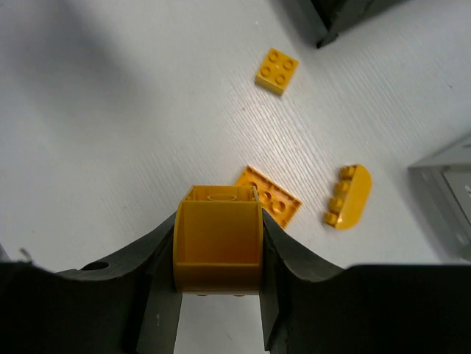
Operator: Tell me if the yellow lego seen at x=274, y=75 would slide into a 10mm opening without touching the sides.
Robot: No
Operator: The orange lego seen at x=282, y=206 is how far from the camera in mm?
Robot: Approx. 278mm
Operator: What is the direct line distance between the orange lego seen at x=282, y=206 and the yellow lego seen at x=274, y=75 in mm?
Robot: Approx. 126mm
